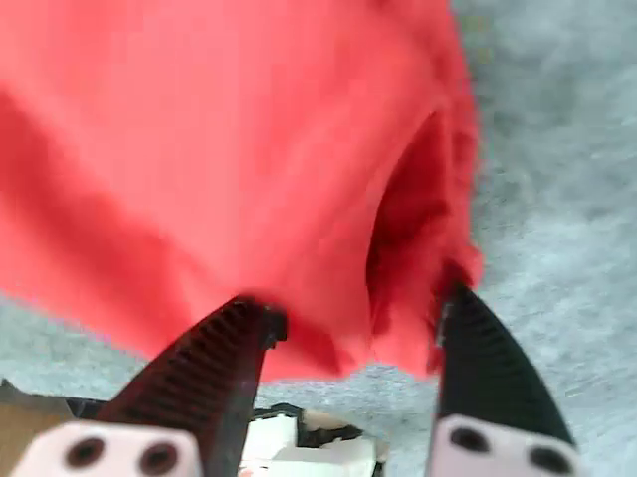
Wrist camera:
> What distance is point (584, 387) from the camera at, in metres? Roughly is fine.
0.22
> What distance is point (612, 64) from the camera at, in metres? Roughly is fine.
0.10
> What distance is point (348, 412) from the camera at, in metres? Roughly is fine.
0.25
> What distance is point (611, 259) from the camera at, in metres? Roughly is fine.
0.15
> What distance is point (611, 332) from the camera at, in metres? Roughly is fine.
0.19
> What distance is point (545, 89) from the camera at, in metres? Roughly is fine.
0.11
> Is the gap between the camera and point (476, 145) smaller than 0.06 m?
no
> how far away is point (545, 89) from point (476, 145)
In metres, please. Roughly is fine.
0.02
